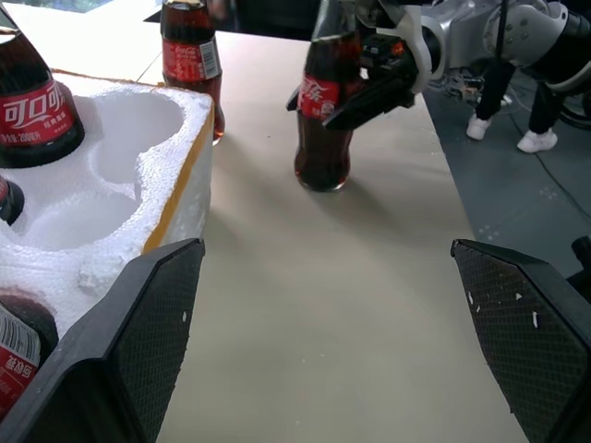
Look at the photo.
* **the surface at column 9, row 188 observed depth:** 20.3cm
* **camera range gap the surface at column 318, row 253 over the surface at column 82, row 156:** 4.9cm
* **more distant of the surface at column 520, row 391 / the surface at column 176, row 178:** the surface at column 176, row 178
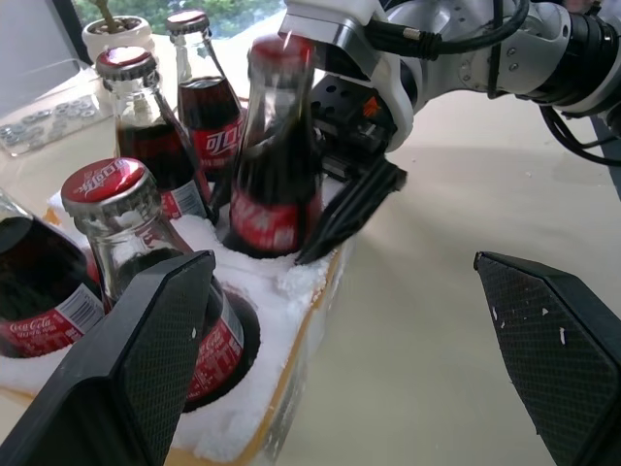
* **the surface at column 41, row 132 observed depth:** 48.0cm
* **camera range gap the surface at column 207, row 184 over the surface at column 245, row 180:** 5.8cm
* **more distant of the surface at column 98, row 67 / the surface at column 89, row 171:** the surface at column 98, row 67
